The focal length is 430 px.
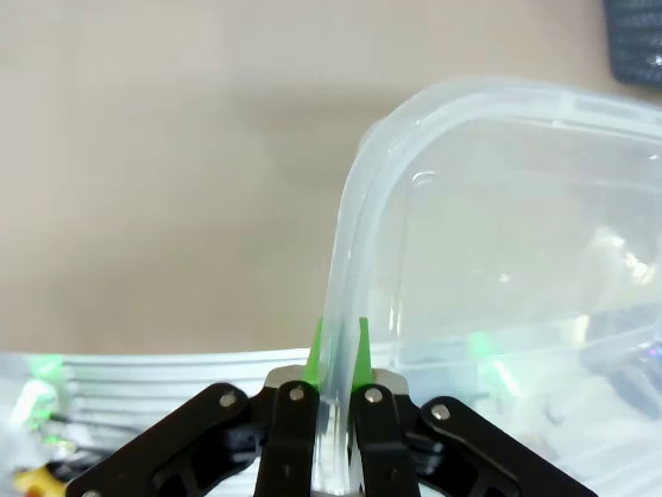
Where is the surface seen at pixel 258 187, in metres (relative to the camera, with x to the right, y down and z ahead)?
(-0.058, -0.049, 0.339)

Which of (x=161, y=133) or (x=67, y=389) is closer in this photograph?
(x=161, y=133)

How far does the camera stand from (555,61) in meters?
0.34

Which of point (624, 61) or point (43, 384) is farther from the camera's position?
point (43, 384)

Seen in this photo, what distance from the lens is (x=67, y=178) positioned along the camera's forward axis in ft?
1.00

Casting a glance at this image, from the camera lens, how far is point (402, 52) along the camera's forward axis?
31.8 centimetres

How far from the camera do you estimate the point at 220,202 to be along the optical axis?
338mm

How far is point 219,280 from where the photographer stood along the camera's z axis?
1.191ft

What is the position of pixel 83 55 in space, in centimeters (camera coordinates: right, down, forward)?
(-19.2, -15.1, 27.4)

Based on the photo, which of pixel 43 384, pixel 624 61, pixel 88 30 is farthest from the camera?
pixel 43 384

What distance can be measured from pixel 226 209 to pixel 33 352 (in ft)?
0.84

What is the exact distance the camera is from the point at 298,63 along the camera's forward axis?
0.31 m

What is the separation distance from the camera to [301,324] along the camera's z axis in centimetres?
39.3

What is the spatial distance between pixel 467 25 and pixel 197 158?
0.817ft

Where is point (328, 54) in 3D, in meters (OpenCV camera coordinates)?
(-0.001, -0.150, 0.309)

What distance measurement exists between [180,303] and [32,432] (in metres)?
0.36

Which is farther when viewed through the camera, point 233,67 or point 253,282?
point 253,282

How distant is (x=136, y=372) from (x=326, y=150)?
16.68 inches

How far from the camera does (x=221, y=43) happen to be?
293 millimetres

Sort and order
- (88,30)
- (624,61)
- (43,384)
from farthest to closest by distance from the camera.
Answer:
(43,384), (624,61), (88,30)

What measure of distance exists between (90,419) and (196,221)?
1.405 feet

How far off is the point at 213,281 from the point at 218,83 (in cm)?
16.5

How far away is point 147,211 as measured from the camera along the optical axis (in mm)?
330
